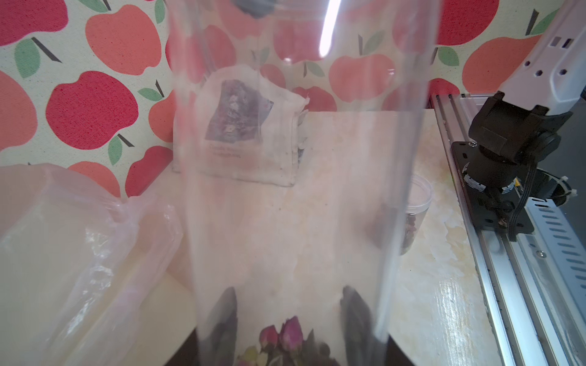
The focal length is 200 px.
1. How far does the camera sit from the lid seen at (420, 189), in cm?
About 25.3cm.
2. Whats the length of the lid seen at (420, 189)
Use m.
I'd put the lid seen at (420, 189) at 0.045m.
